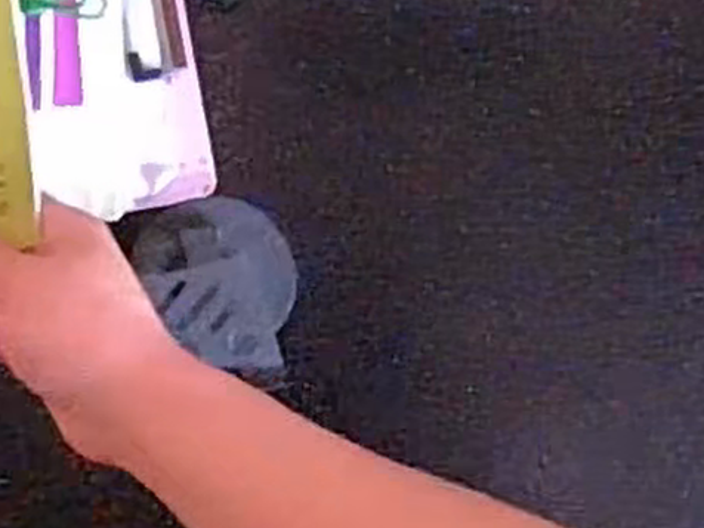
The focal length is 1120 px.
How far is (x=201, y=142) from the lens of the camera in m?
0.586

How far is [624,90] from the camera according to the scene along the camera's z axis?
615mm

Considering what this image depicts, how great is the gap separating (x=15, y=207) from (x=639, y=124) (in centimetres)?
33.8

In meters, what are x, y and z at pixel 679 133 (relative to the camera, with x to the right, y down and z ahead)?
(0.182, -0.072, 0.609)

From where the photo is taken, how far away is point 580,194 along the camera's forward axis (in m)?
0.620

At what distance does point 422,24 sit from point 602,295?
0.179 meters

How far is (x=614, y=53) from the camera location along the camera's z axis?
61.5 cm

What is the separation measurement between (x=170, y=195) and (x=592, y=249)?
0.754ft

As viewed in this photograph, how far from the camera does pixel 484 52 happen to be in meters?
0.620

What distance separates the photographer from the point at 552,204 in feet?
2.039

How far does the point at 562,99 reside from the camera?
2.035ft

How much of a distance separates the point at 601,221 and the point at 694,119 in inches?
3.00

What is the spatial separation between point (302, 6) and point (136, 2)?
0.085 m

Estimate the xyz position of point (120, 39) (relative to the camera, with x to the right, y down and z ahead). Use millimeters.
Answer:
(-115, -113, 574)

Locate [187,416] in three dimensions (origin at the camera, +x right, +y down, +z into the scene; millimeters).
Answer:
(-56, 52, 395)

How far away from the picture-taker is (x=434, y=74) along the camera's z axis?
0.619 metres

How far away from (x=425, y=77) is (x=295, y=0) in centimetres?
8.2

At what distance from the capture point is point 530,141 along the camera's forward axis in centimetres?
62.3
